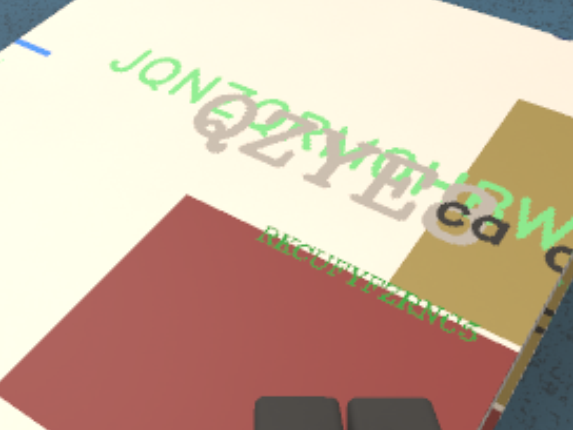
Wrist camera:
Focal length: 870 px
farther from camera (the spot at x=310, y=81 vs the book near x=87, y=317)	The spot at x=310, y=81.
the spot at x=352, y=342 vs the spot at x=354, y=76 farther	The spot at x=354, y=76.
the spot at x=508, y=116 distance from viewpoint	16 cm.
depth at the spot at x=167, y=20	19 cm.
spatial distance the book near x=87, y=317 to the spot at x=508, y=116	8 cm.
